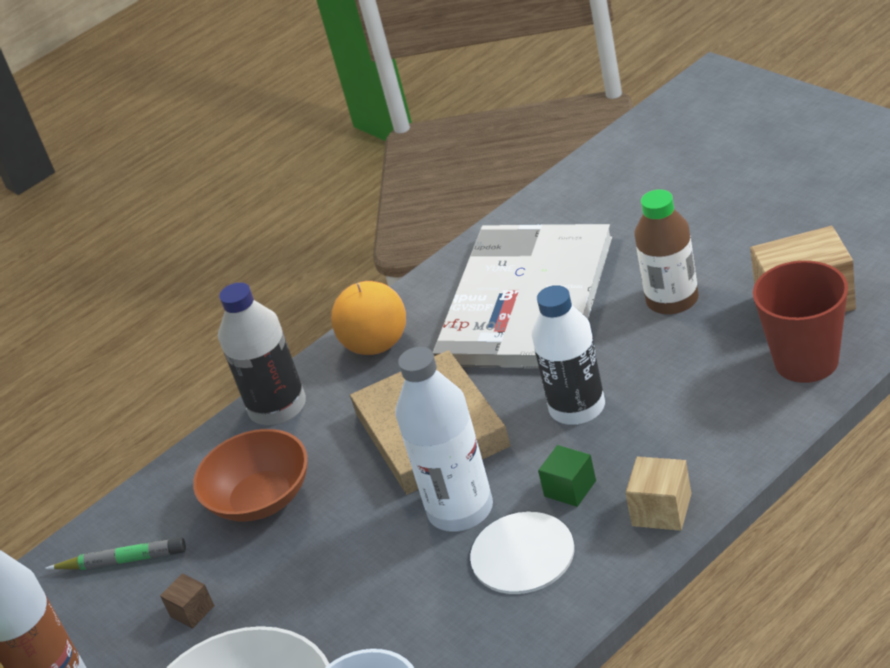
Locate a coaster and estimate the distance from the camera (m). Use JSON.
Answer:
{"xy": [521, 552], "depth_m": 1.376}

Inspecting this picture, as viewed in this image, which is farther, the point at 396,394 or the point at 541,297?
the point at 396,394

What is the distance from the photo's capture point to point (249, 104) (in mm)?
3965

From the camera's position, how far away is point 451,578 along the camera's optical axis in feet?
4.513

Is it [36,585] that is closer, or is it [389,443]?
[36,585]

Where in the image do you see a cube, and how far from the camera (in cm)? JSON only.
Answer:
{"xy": [187, 600], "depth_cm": 138.2}

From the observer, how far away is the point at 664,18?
12.656 feet

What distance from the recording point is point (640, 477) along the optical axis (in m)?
1.359

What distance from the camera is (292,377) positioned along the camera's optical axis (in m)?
1.566

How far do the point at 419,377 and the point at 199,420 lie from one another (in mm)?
1814

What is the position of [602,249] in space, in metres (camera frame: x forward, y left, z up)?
(1.663, -0.164, 0.088)

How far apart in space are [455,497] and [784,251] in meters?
0.403

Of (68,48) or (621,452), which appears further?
(68,48)

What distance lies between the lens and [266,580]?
1421 mm

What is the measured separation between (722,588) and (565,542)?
118.7 centimetres

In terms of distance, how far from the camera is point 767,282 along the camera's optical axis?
146.4 centimetres

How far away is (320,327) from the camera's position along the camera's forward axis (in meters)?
3.217

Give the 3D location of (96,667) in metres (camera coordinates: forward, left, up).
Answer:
(1.384, 0.303, -0.289)

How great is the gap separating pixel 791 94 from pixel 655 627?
96.7 cm
